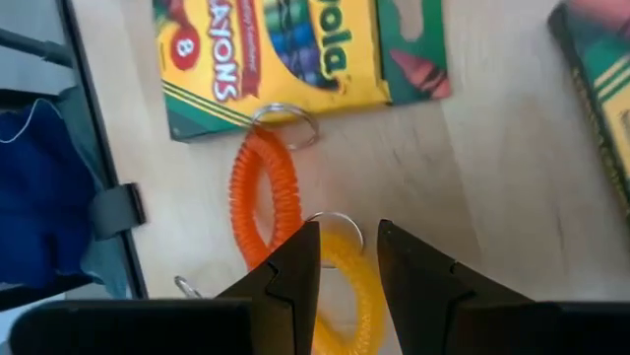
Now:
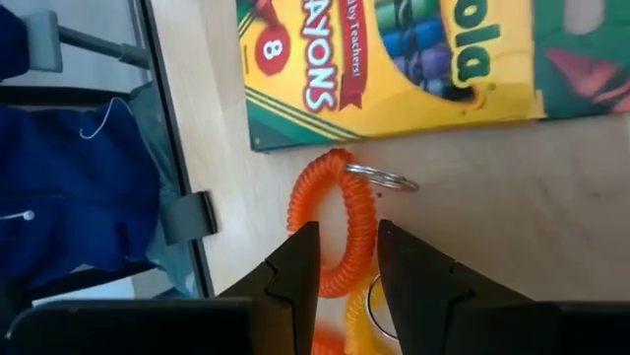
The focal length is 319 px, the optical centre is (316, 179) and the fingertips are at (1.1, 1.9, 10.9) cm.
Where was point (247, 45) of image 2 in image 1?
[163, 43]
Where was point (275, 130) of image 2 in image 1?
[191, 120]
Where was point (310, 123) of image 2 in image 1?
[219, 112]
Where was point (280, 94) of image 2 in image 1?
[193, 87]
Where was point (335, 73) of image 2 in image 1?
[236, 68]
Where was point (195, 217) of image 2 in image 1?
[123, 209]
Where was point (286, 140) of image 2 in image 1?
[201, 129]
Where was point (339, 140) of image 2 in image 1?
[244, 126]
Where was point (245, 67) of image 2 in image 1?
[162, 63]
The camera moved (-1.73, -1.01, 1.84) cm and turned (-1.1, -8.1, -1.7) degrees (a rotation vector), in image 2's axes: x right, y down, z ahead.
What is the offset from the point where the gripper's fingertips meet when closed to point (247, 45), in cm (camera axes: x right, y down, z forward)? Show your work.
In image 1: (163, 43)
Lens distortion: small
Corrected for the turn = (163, 43) rotated by (1.1, 8.1, 1.7) degrees = (218, 40)
Parallax in x = 218 - 247 = -29 px
Pixels from centre = 218 - 316 = -98 px
Depth = (focal length * move right - pixels from centre * move ahead) / parallax = (319 * (-1.73) - (-98) * 1.84) / (-29) = (-551.87 - (-180.32)) / (-29) = -371.55 / (-29) = 12.8 cm
Right of the camera = (x - centre x) * depth / focal length = (247 - 316) * 12.8 / 319 = -2.8 cm
Down from the camera = (y - centre y) * depth / focal length = (45 - 179) * 12.8 / 319 = -5.4 cm
From the fingertips = (right, down, depth) - fingertips = (-2.8, -5.4, 12.8) - (1.1, 1.9, 10.9) = (-3.9, -7.3, 1.9) cm
Between the fingers? no
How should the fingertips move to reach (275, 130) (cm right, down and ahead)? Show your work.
In image 1: (191, 120)
Lens distortion: small
Corrected for the turn = (191, 120) rotated by (1.1, 8.1, 1.7) degrees = (242, 113)
Parallax in x = 242 - 275 = -33 px
Pixels from centre = 242 - 316 = -74 px
Depth = (focal length * move right - pixels from centre * move ahead) / parallax = (319 * (-1.73) - (-74) * 1.84) / (-33) = (-551.87 - (-136.16)) / (-33) = -415.71 / (-33) = 12.6 cm
Right of the camera = (x - centre x) * depth / focal length = (275 - 316) * 12.6 / 319 = -1.6 cm
Down from the camera = (y - centre y) * depth / focal length = (130 - 179) * 12.6 / 319 = -1.9 cm
From the fingertips = (right, down, depth) - fingertips = (-1.6, -1.9, 12.6) - (1.1, 1.9, 10.9) = (-2.7, -3.8, 1.7) cm
Between the fingers? no
